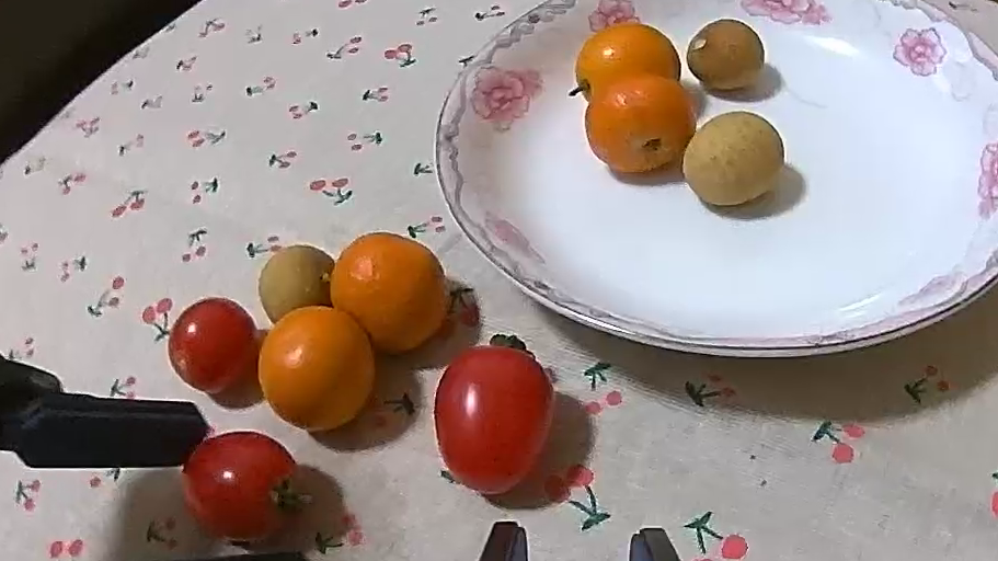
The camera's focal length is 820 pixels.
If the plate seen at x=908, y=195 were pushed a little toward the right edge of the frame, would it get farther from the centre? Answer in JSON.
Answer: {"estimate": "yes"}
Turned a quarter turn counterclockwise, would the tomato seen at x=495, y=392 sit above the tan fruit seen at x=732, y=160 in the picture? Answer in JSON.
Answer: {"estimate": "no"}
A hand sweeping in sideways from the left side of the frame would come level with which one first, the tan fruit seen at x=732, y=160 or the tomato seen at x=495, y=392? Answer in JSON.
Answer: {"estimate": "the tomato"}
